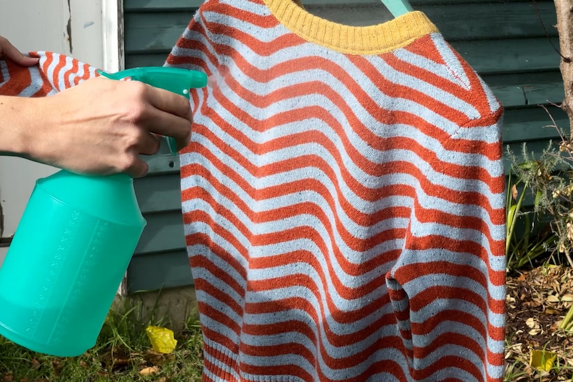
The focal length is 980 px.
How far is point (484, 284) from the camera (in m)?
0.86
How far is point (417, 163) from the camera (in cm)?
84.4
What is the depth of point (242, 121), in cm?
96.4
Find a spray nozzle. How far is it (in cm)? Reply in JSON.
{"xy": [163, 82], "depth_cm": 85.8}
